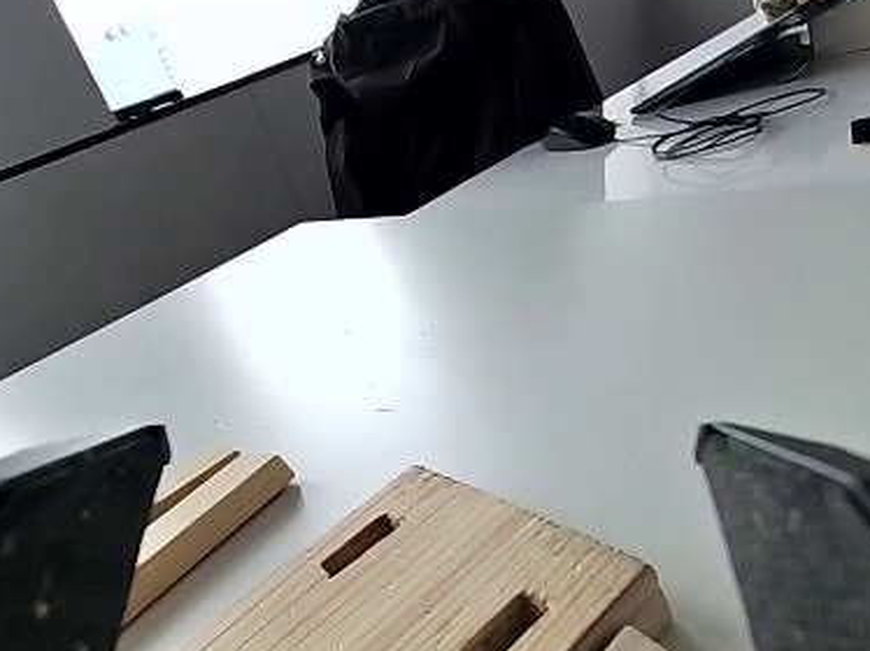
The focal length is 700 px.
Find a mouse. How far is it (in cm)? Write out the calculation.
Pixel: (575, 131)
Edge pixels: (547, 132), (615, 132)
Span in the image = 615 - 547 = 68 px
Actual span ≈ 8.7 cm
Depth = focal length × actual span / span in the image = 700 × 8.7 / 68 = 89.6 cm
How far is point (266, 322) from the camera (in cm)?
69.1
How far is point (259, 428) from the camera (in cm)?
48.2
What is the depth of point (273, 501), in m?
0.393
